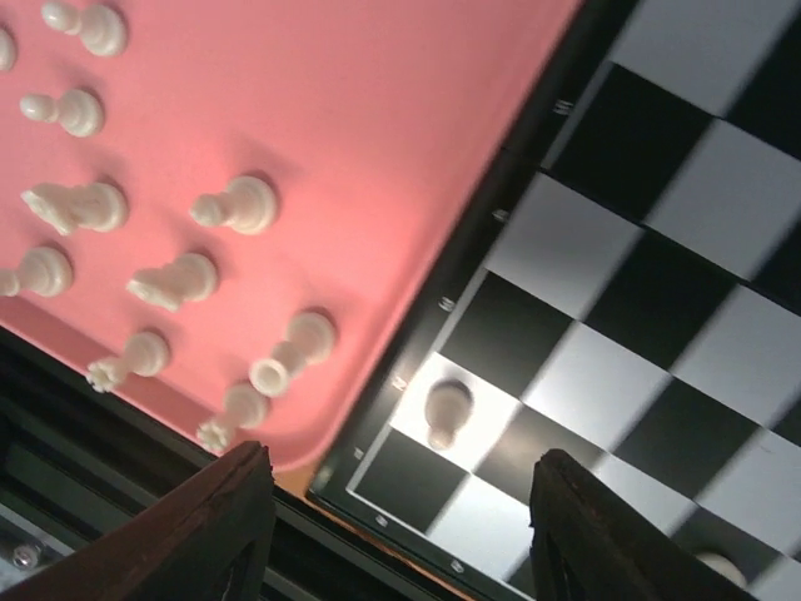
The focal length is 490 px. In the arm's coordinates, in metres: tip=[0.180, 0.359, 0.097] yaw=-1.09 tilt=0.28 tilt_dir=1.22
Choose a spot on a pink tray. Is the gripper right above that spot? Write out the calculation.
Pink tray: at (373, 107)
Spot straight below the gripper: (447, 357)
Error right in the picture ≈ -0.026 m
Error up in the picture ≈ 0.078 m
Picture right, in the arm's axes = (cos(yaw), sin(yaw)) = (cos(-1.09), sin(-1.09)) = (0.462, -0.887)
Picture up, in the arm's axes = (-sin(yaw), cos(yaw)) = (0.887, 0.462)
Move = error right · picture right + error up · picture up = -0.026 · (0.462, -0.887) + 0.078 · (0.887, 0.462) = (0.057, 0.059) m
Target = tip + move = (0.180, 0.359) + (0.057, 0.059) = (0.237, 0.418) m
Length of the move = √(0.057² + 0.059²) = 0.082 m
Lined up (within 0.02 m)? 0.082 ≥ 0.02, so no
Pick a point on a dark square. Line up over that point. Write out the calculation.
Dark square: at (638, 130)
Spot straight below the gripper: (447, 357)
Error right in the picture ≈ 0.051 m
Error up in the picture ≈ 0.069 m
Picture right, in the arm's axes = (cos(yaw), sin(yaw)) = (cos(-1.09), sin(-1.09)) = (0.462, -0.887)
Picture up, in the arm's axes = (-sin(yaw), cos(yaw)) = (0.887, 0.462)
Move = error right · picture right + error up · picture up = 0.051 · (0.462, -0.887) + 0.069 · (0.887, 0.462) = (0.085, -0.013) m
Target = tip + move = (0.180, 0.359) + (0.085, -0.013) = (0.265, 0.346) m
Length of the move = √(0.085² + (-0.013)²) = 0.086 m
Lined up before the move (within 0.02 m)? 0.086 ≥ 0.02, so no
